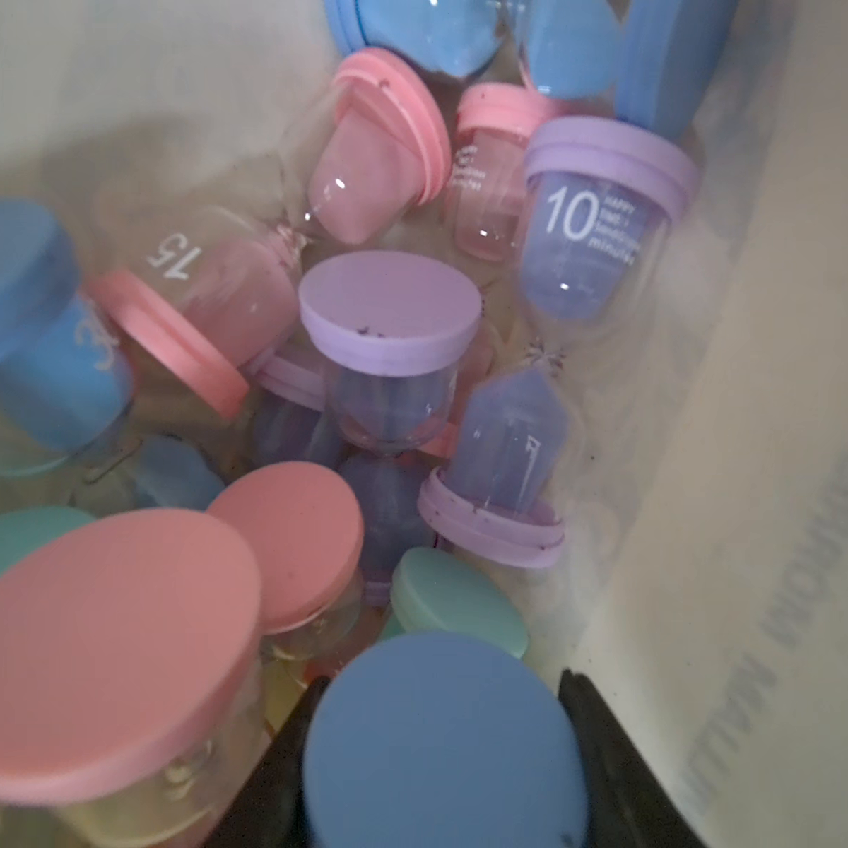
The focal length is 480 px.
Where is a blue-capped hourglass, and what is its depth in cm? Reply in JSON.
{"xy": [444, 748], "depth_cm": 7.0}
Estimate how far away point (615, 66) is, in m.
0.09
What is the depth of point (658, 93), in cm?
8.8
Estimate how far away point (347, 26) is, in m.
0.11
